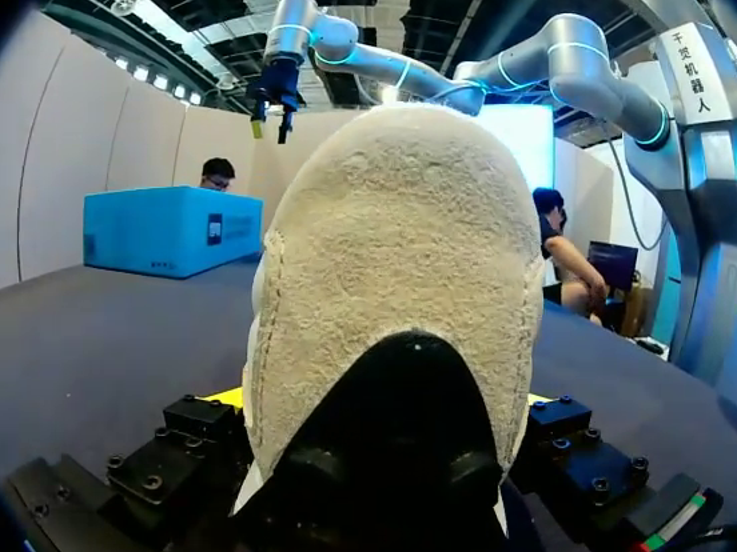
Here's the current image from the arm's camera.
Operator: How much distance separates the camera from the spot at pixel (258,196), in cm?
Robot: 249.1 centimeters
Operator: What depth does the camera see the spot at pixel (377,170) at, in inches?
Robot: 2.2 inches
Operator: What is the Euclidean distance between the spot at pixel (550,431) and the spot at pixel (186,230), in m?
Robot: 0.459 meters
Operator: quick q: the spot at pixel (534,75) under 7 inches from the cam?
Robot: no
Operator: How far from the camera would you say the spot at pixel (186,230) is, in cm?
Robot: 35.9 centimeters
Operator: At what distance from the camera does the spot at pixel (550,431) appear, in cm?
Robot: 5.9 centimeters
